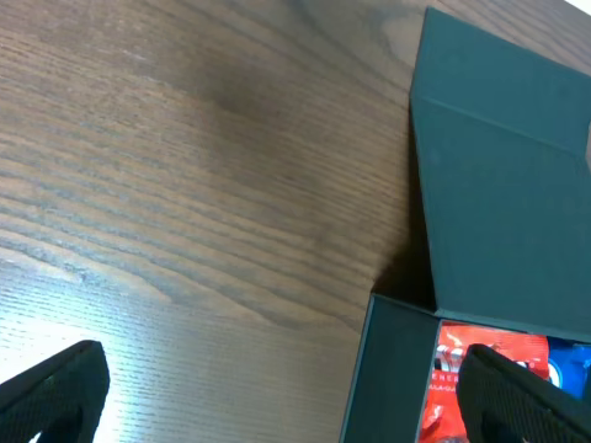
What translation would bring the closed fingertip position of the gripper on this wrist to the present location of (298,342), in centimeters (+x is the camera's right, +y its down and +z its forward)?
(0.7, 5.9, 21.0)

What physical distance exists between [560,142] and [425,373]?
0.900 feet

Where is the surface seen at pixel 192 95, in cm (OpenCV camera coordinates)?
(-7.2, -8.8, 27.6)

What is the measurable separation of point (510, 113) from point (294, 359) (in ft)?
0.940

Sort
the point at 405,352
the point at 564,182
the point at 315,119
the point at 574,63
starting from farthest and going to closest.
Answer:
1. the point at 574,63
2. the point at 564,182
3. the point at 315,119
4. the point at 405,352

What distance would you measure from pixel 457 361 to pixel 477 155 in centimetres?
16.2

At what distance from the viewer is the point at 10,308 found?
0.242m

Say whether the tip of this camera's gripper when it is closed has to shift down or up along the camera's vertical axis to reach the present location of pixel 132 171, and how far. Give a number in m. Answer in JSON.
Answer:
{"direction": "up", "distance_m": 0.067}

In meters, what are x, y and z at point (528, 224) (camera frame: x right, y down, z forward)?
(0.181, 0.002, 0.317)

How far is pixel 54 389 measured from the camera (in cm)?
7.3

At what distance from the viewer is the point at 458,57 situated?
0.347 m

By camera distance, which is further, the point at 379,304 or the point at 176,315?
the point at 379,304

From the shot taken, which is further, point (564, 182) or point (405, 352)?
point (564, 182)

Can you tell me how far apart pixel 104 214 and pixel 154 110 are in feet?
0.256

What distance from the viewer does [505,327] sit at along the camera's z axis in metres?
0.261

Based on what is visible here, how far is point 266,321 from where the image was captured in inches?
11.69

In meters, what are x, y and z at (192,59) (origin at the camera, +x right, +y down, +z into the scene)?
(-0.072, -0.113, 0.275)

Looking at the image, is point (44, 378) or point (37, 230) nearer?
point (44, 378)

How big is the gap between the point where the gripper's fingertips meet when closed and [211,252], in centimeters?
19.6

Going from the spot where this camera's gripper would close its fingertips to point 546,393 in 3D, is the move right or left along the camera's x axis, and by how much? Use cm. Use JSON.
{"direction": "right", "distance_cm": 4.8}

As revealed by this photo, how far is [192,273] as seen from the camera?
27.8 cm

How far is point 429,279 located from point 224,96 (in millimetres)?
222

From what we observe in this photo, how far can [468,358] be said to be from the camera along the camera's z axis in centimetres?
9.3

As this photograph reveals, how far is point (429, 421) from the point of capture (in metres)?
0.268

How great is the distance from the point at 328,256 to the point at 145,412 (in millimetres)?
171

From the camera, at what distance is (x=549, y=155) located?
1.215ft

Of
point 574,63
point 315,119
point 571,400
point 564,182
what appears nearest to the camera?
point 571,400
